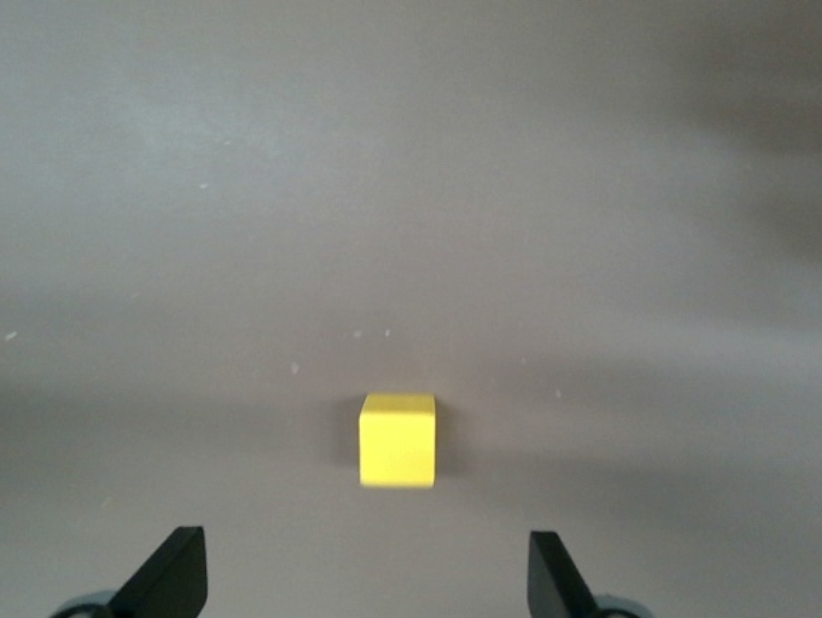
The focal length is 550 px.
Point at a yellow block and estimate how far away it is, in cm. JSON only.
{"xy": [397, 426], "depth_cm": 36.1}
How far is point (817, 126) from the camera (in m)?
0.351
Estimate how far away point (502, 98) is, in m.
0.360
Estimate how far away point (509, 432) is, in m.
0.403
